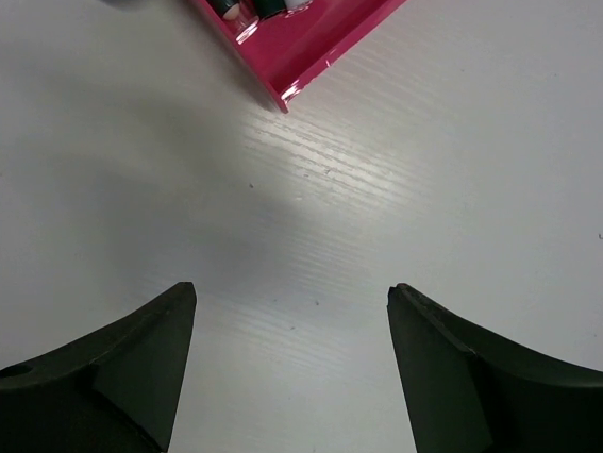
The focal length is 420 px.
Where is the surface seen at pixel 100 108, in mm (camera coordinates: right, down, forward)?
(-94, -55, 195)

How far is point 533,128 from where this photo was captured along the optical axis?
0.238 meters

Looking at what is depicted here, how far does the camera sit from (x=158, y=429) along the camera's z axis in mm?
109

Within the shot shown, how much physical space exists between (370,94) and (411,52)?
29mm

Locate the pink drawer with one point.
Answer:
(345, 26)

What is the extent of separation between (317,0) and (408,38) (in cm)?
5.1

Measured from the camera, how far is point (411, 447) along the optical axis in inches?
10.92

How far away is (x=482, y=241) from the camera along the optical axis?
0.819 ft

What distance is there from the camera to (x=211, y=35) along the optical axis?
19.6cm

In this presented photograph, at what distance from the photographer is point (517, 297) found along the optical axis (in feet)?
0.865

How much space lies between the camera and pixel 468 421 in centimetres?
8.3

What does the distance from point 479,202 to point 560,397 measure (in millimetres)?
203

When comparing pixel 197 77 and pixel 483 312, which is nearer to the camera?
pixel 197 77

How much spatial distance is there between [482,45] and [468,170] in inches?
2.61

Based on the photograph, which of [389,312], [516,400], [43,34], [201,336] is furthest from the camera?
[201,336]

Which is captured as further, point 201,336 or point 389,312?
point 201,336

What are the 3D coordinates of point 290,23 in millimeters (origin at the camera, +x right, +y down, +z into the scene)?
(-5, -95, 197)

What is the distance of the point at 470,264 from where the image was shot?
9.90 inches
